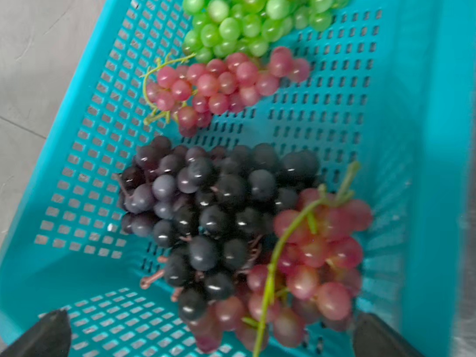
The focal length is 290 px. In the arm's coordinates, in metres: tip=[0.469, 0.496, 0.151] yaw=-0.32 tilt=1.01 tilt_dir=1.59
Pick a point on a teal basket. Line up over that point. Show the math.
Teal basket: pixel (415, 132)
Going straight down, the gripper lands at: (289, 321)
Error right in the picture: about 0.073 m
Error up in the picture: about 0.063 m
Picture right, in the arm's axes = (cos(yaw), sin(yaw)) = (cos(-0.32), sin(-0.32)) = (0.949, -0.315)
Picture up, in the arm's axes = (-sin(yaw), cos(yaw)) = (0.315, 0.949)
Move = error right * picture right + error up * picture up = 0.073 * (0.949, -0.315) + 0.063 * (0.315, 0.949) = (0.089, 0.037) m
Target = tip + move = (0.469, 0.496) + (0.089, 0.037) = (0.558, 0.533) m
Distance to move = sqrt(0.089^2 + 0.037^2) = 0.096 m
Lined up before moving (within 0.02 m)? 0.096 >= 0.02, so no
